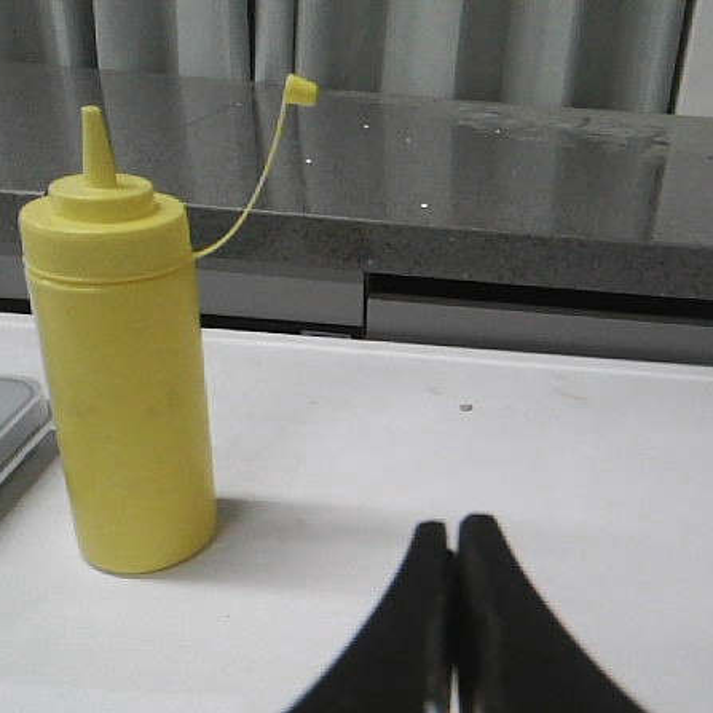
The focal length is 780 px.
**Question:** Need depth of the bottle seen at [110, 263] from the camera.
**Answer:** 29.3 centimetres

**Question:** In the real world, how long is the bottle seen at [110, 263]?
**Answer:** 19.5 centimetres

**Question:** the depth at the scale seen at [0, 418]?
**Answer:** 40.4 centimetres

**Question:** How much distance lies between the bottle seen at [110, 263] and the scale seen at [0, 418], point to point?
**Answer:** 16.5 centimetres

